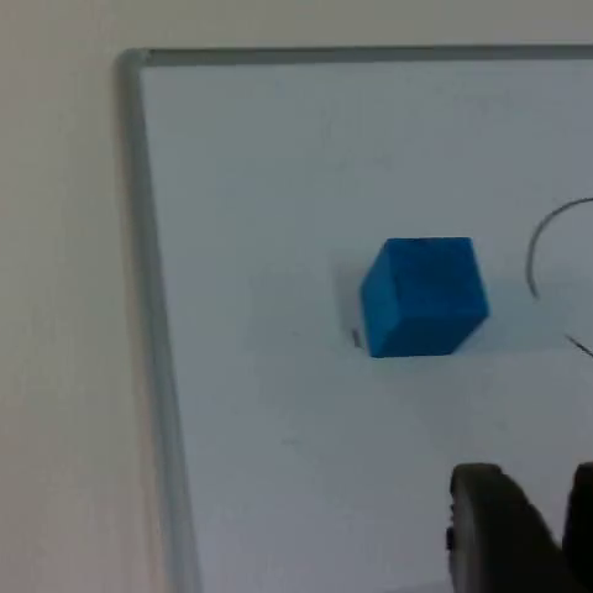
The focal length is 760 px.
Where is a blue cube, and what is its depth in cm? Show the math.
Position in the image: (424, 298)
Opposite edges: (358, 297), (486, 297)
Apparent size = 486 - 358 = 128 px
Physical size ≈ 7.3 cm
Distance = focal length · physical size / apparent size = 760 · 7.3 / 128 = 43.3 cm
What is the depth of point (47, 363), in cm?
39.8
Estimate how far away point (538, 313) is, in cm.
46.2
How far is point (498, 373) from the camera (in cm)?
43.6
